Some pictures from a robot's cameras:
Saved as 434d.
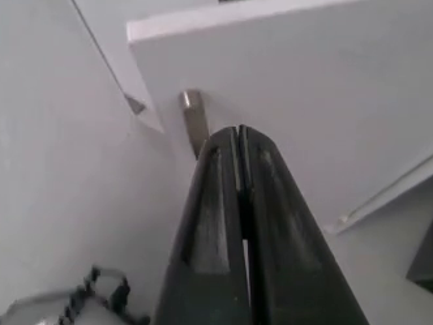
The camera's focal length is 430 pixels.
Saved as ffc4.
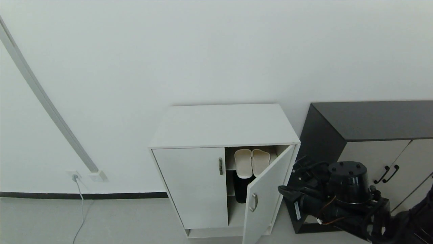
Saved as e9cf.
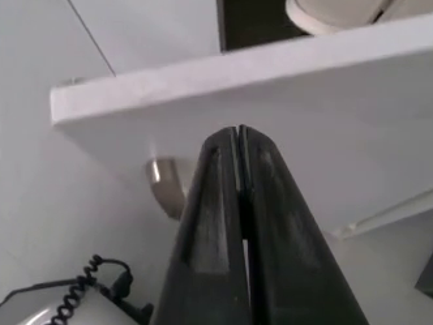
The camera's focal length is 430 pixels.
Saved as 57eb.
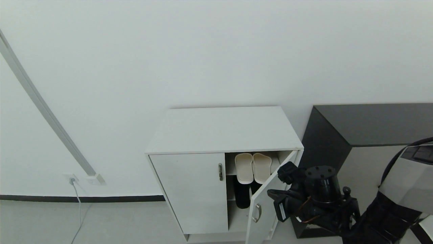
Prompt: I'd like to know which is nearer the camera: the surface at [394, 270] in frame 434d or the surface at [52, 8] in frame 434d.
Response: The surface at [394, 270] in frame 434d

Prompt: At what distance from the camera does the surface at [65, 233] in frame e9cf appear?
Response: Approximately 41.0 inches

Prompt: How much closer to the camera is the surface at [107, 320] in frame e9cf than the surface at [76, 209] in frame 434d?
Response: 12.4 inches

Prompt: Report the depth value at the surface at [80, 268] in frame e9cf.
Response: Approximately 40.3 inches

